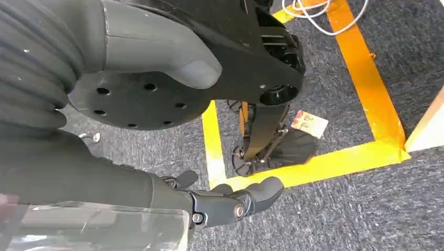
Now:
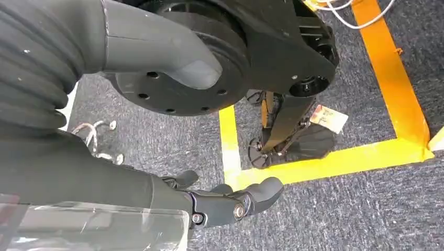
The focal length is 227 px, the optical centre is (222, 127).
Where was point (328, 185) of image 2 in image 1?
[311, 190]
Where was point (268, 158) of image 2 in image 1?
[252, 165]
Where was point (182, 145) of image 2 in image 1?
[167, 155]
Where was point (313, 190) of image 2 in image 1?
[297, 196]
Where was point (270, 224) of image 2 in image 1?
[257, 232]
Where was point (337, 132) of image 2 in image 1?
[319, 137]
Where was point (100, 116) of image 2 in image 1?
[83, 129]
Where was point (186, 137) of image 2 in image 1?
[171, 147]
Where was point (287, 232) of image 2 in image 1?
[273, 240]
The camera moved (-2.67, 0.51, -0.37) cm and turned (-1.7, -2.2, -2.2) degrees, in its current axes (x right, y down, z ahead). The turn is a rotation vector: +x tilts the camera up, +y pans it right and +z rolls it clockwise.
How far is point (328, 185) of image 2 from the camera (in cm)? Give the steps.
Same point in image 1: (311, 190)
Lens distortion: small
Corrected for the turn = (311, 190) rotated by (1.7, 2.2, 2.2) degrees = (318, 187)
Shift in x = 318 − 328 = -10 px
Pixels from centre = 318 − 222 = 96 px
Depth = (focal length × move right − pixels from centre × move ahead) / shift = (227 × (-2.67) − 96 × (-0.37)) / (-10) = (-606.09 − (-35.52)) / (-10) = -570.57 / (-10) = 57.1 cm
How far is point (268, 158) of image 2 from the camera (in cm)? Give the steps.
Same point in image 1: (252, 165)
Lens distortion: small
Corrected for the turn = (252, 165) rotated by (1.7, 2.2, 2.2) degrees = (259, 160)
Shift in x = 259 − 268 = -9 px, too small to triangulate
Estimated depth ≈ 66.9 cm
